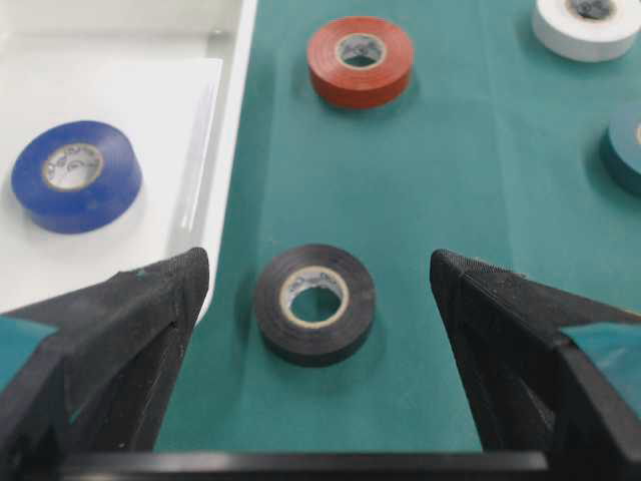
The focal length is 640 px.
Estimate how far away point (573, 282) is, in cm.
36.5
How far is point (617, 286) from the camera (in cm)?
36.2
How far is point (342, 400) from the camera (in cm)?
33.4
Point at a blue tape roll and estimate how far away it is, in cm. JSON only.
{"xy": [76, 177], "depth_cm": 41.2}
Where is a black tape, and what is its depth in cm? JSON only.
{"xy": [307, 345], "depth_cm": 33.1}
